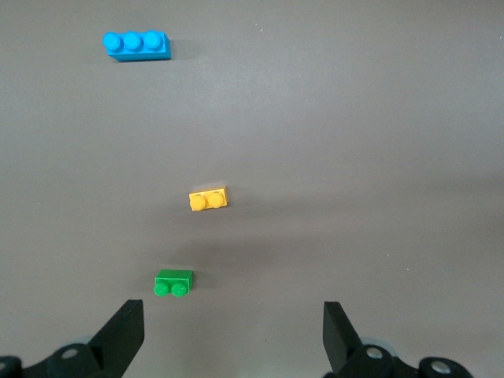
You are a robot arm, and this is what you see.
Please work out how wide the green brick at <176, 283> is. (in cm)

I'd estimate 7 cm.

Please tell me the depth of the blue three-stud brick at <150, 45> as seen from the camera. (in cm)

Estimated at 48 cm.

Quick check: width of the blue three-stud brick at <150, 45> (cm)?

Close to 4 cm.

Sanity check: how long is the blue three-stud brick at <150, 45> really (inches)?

I'd put the blue three-stud brick at <150, 45> at 4 in.

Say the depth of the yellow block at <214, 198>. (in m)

The camera is 0.53 m from the yellow block at <214, 198>.

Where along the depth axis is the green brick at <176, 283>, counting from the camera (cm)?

Approximately 56 cm.

